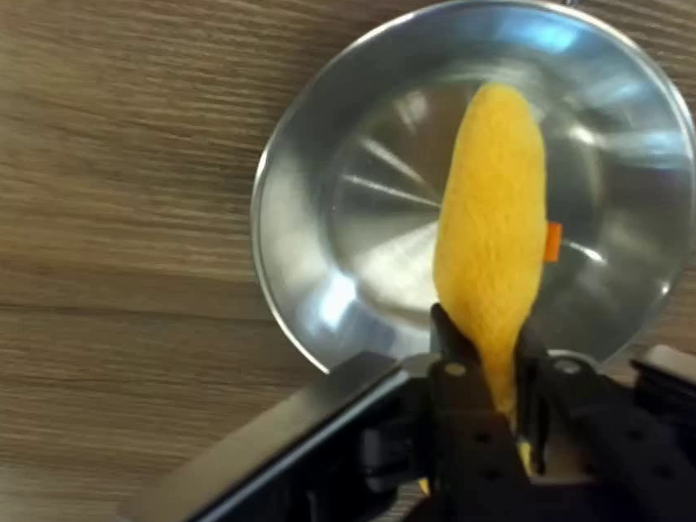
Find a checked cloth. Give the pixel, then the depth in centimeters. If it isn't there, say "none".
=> none
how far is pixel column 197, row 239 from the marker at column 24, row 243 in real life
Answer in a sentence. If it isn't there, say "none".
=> none
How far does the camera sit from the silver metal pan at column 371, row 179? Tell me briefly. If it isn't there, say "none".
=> Estimated at 21.0 cm.
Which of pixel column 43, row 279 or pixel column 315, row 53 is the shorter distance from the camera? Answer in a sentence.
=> The nearer one is pixel column 315, row 53.
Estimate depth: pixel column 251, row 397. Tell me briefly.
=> Approximately 25.8 cm.
